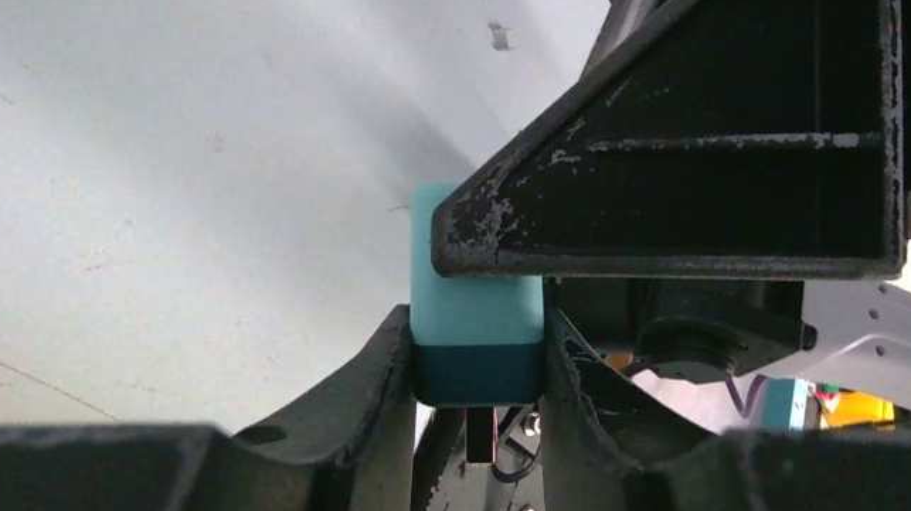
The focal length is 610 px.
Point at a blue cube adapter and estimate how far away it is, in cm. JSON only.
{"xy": [476, 320], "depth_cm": 11.8}
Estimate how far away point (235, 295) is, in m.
0.250
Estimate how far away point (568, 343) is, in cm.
11.2
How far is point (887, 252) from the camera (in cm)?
10.0
